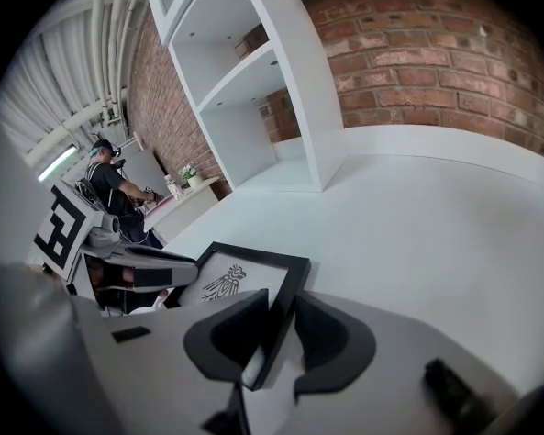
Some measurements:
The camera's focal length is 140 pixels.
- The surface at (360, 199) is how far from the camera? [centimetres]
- The surface at (360, 199) has a depth from the camera of 18.7 cm.
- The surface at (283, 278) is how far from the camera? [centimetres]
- The surface at (283, 278) has a depth from the camera of 12.4 cm.
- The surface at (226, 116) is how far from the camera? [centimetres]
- The surface at (226, 116) has a depth from the camera of 34.5 cm.
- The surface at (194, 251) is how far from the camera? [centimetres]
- The surface at (194, 251) has a depth from the camera of 23.8 cm.
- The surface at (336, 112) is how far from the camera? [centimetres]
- The surface at (336, 112) has a depth from the camera of 26.7 cm.
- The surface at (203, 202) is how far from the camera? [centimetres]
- The surface at (203, 202) has a depth from the camera of 92.5 cm.
